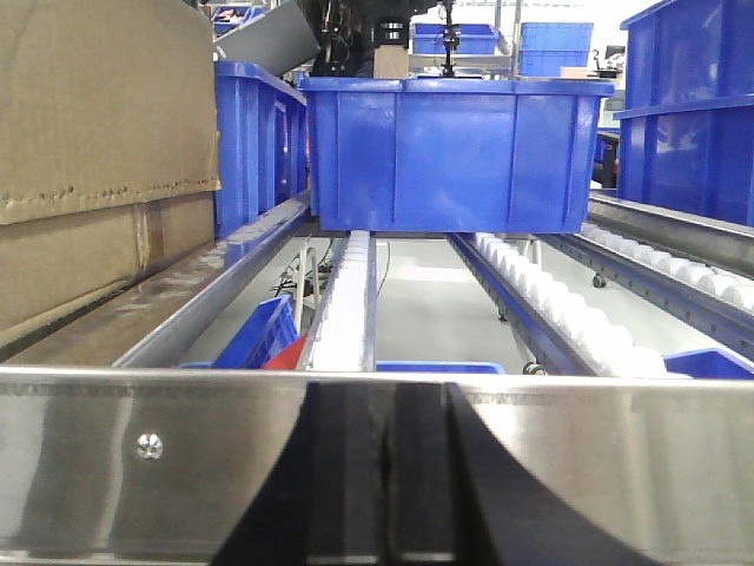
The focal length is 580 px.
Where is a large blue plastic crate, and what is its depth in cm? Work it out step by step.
Pixel: (454, 146)
Edge pixels: (311, 154), (593, 154)
Size in the image = 593 - 311 = 282 px
Real size: about 33.0 cm
Distance = focal length * real size / size in the image = 580 * 33.0 / 282 = 67.9 cm
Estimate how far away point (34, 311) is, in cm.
29.6
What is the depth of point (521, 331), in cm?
43.7
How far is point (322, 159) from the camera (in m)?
0.681
